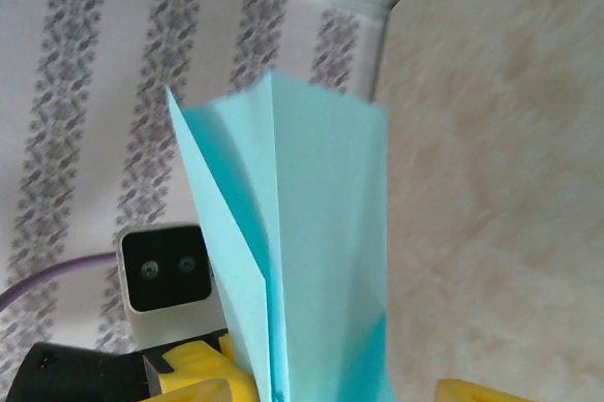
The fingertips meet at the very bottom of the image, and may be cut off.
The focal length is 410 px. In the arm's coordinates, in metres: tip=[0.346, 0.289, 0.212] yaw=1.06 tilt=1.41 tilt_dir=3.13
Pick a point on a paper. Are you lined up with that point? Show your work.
Paper: pixel (291, 153)
Where the gripper would land if lowered straight down: right of the picture
Error right in the picture ~ 0.012 m (measured in the arm's xy plane; from this camera angle, the point appears left of the landing spot)
Error up in the picture ~ 0.064 m
Picture right, in the arm's axes = (cos(yaw), sin(yaw)) = (cos(1.06), sin(1.06)) = (0.489, 0.872)
Picture up, in the arm's axes = (-sin(yaw), cos(yaw)) = (-0.872, 0.489)
Move = error right * picture right + error up * picture up = 0.012 * (0.489, 0.872) + 0.064 * (-0.872, 0.489) = (-0.050, 0.042) m
Target = tip + move = (0.346, 0.289) + (-0.050, 0.042) = (0.296, 0.331) m
Length of the move = sqrt((-0.050)**2 + 0.042**2) = 0.065 m
Lined up (within 0.02 m)? 0.065 >= 0.02, so no
